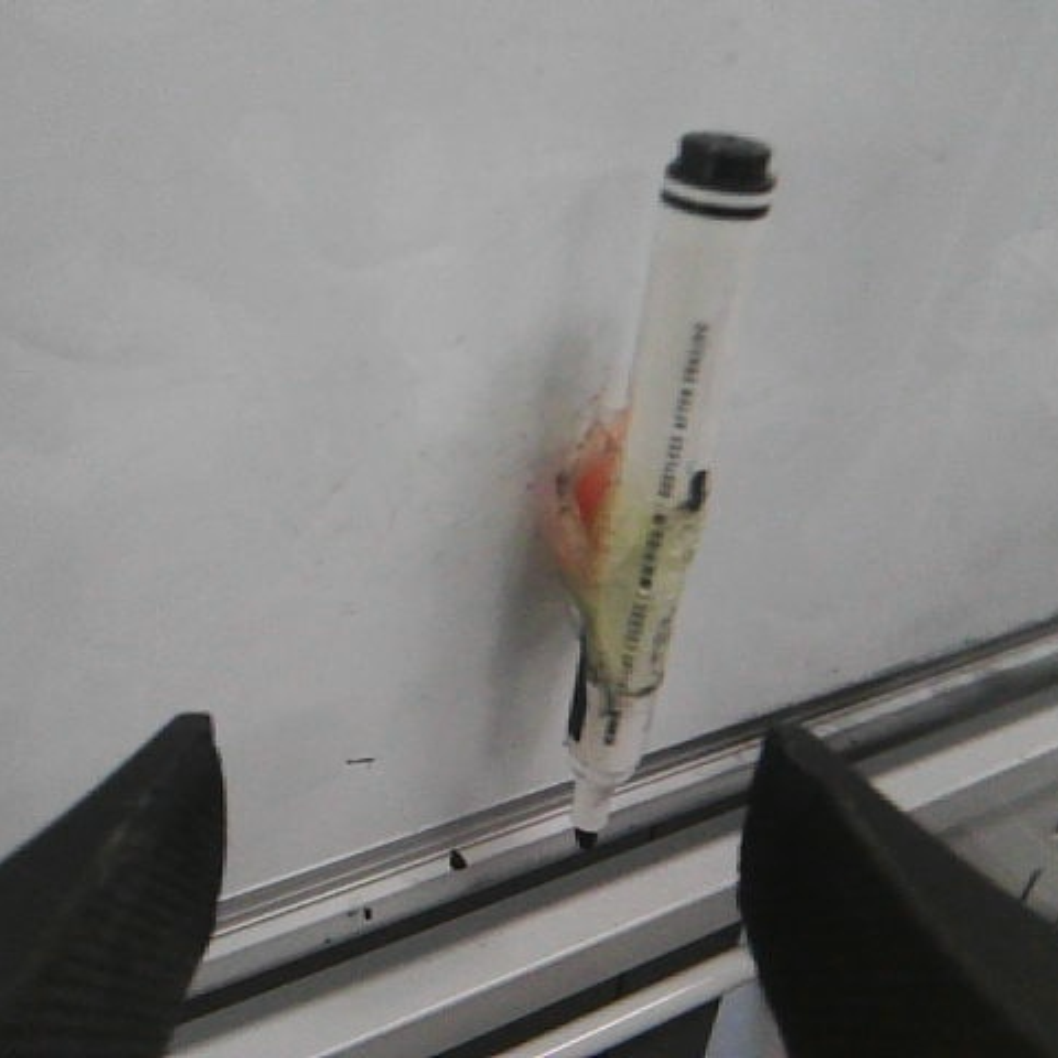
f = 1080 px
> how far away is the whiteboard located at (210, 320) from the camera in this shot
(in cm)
About 14.8 centimeters
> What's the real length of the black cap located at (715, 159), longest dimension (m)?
About 0.012 meters
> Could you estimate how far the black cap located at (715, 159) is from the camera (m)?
About 0.146 meters
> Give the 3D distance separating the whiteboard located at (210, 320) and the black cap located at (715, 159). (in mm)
About 71 millimeters
